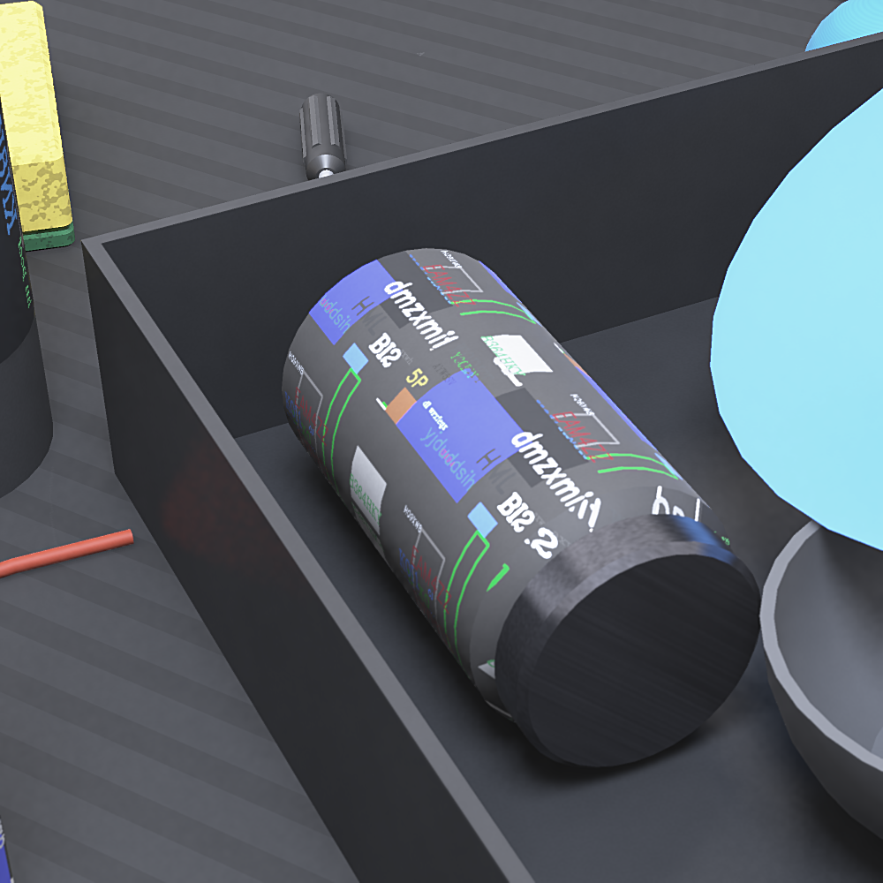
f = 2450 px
Estimate the true distance between the jar @ column 521, row 509 and point column 730, row 147.
Options: 19.4 cm | 30.1 cm | 46.7 cm
19.4 cm

what's the real distance point column 790, row 77 to point column 103, row 436
Options: 21.9 cm | 98.5 cm | 46.4 cm
21.9 cm

farther from camera: the jar @ column 521, row 509 than point column 790, row 77?
Options: Yes | No
No

need distance point column 374, row 691 to point column 101, row 539
Options: 3.6 cm | 1.6 cm | 17.2 cm | 7.9 cm
17.2 cm

If you measured from the camera, would point column 447, row 170 or point column 374, row 691 be closer?
Options: point column 374, row 691 | point column 447, row 170
point column 374, row 691

Point column 512, row 411 vs point column 103, row 436: is the first one farther from the camera?
Options: No | Yes
No

Give me the depth of point column 730, row 147.
Options: 33.9 cm | 69.8 cm | 16.5 cm
69.8 cm

